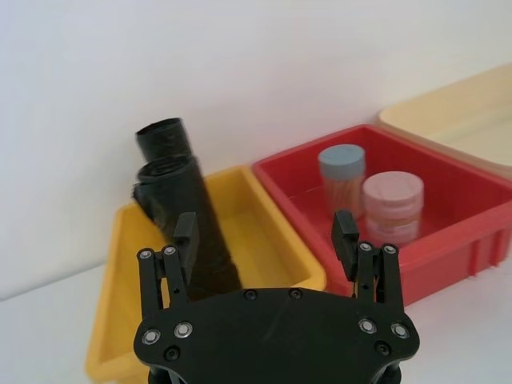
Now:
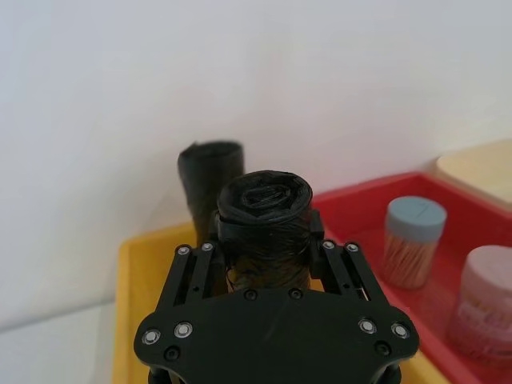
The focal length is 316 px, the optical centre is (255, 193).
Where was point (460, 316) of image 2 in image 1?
[368, 231]
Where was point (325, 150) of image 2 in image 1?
[269, 116]
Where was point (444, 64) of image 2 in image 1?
[367, 25]
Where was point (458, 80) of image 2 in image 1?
[386, 37]
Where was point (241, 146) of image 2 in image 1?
[179, 119]
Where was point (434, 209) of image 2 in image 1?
[356, 150]
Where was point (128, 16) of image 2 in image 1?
[83, 36]
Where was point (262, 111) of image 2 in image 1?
[205, 91]
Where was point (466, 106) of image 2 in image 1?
[400, 59]
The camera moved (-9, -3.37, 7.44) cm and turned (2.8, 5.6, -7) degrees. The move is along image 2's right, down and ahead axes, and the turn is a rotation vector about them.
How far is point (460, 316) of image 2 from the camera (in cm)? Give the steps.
In image 1: (368, 231)
Lens distortion: small
Corrected for the turn = (368, 231) rotated by (-2.8, -5.6, 7) degrees = (329, 257)
Parallax in x = 329 − 460 = -131 px
Pixels from centre = 329 − 255 = 74 px
Depth = (focal length × move right − pixels from centre × move ahead) / parallax = (316 × (-9) − 74 × 7.44) / (-131) = (-2844 − 550.56) / (-131) = -3394.56 / (-131) = 25.9 cm
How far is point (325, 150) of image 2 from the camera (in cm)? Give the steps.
In image 1: (269, 116)
Lens distortion: small
Corrected for the turn = (269, 116) rotated by (-2.8, -5.6, 7) degrees = (246, 133)
Parallax in x = 246 − 325 = -79 px
Pixels from centre = 246 − 255 = -9 px
Depth = (focal length × move right − pixels from centre × move ahead) / parallax = (316 × (-9) − (-9) × 7.44) / (-79) = (-2844 − (-66.96)) / (-79) = -2777.04 / (-79) = 35.2 cm
